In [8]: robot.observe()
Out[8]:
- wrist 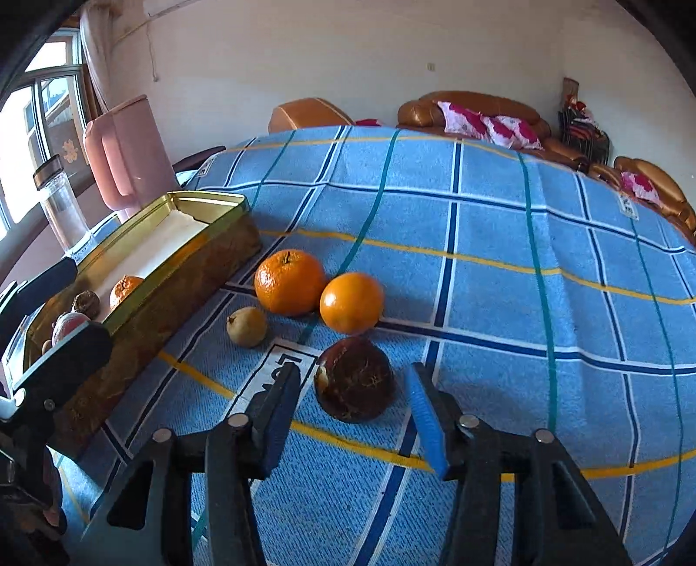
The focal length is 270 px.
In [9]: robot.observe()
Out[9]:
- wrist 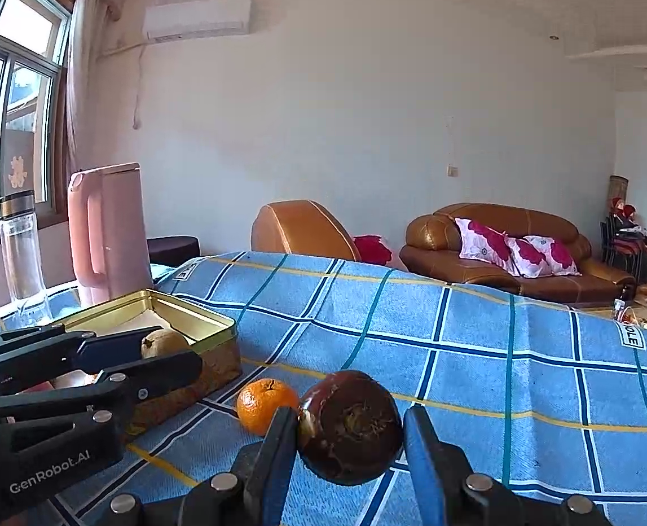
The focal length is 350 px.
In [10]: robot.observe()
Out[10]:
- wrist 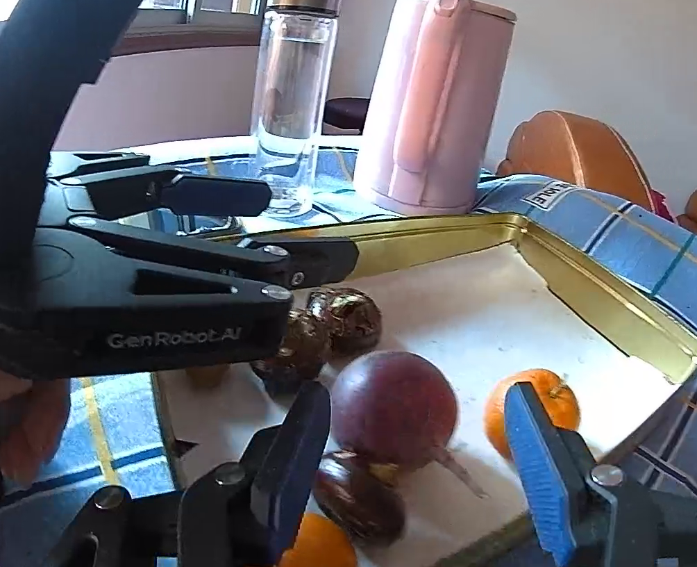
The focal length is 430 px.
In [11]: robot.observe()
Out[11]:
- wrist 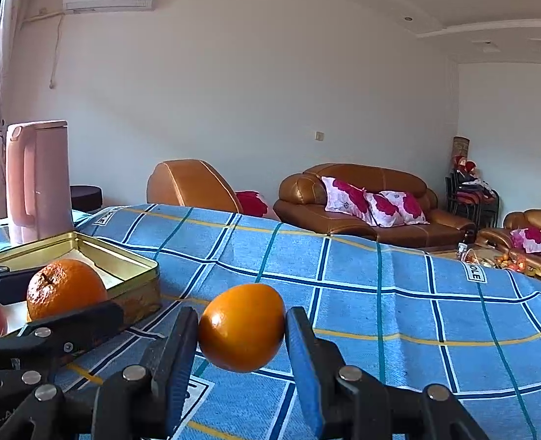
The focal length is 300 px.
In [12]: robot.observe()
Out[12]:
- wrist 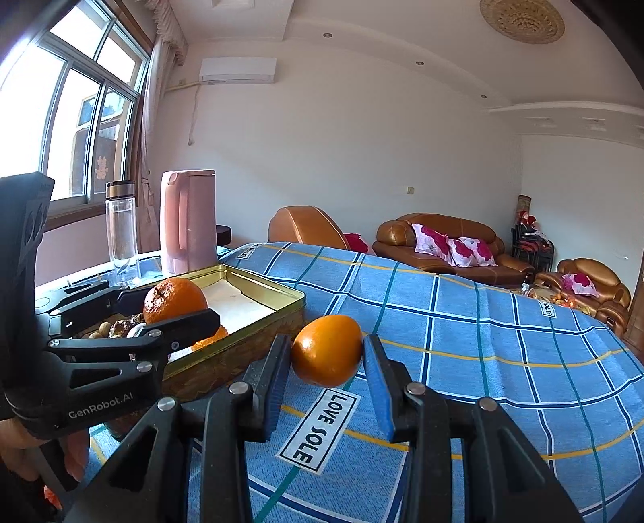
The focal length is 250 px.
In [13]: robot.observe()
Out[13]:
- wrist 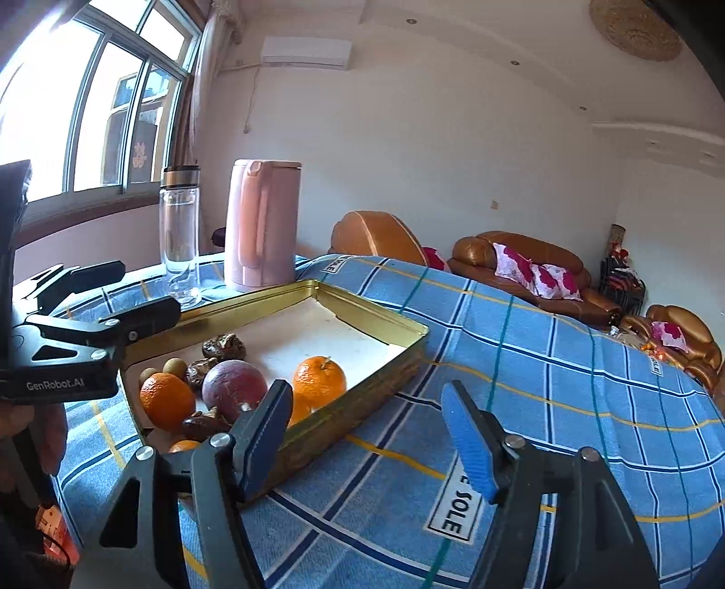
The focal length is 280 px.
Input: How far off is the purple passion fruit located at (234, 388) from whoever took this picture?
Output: 17.4 cm
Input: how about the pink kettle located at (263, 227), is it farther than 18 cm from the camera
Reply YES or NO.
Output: YES
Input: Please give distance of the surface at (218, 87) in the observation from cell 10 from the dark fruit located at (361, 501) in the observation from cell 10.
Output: 179.4 cm
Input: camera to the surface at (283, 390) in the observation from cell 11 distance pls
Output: 21.3 cm
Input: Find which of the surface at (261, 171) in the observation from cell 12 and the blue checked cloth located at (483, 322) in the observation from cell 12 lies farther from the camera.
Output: the surface at (261, 171) in the observation from cell 12
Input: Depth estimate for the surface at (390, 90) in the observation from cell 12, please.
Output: 222.7 cm
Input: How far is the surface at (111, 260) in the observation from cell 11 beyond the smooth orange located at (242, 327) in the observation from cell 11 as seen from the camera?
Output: 24.7 cm
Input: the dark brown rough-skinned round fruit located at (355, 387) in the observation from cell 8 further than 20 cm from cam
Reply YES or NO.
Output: NO
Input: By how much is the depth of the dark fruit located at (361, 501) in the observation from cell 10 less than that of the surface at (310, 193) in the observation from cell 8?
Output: 15.3 cm
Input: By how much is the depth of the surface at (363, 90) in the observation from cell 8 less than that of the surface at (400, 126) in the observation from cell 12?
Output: 53.1 cm
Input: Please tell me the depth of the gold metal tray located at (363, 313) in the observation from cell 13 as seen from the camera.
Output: 35.8 cm
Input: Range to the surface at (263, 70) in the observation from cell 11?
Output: 254.8 cm
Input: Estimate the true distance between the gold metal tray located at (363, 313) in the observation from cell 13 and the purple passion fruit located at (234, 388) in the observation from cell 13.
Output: 21.1 cm
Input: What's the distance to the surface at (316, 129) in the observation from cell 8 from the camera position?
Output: 32.0 cm
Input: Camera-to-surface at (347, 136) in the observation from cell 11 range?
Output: 304.9 cm
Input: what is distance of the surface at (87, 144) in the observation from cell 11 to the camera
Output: 212.2 cm
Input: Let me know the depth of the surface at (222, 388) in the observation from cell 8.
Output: 13.9 cm
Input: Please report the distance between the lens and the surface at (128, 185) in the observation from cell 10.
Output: 15.2 cm
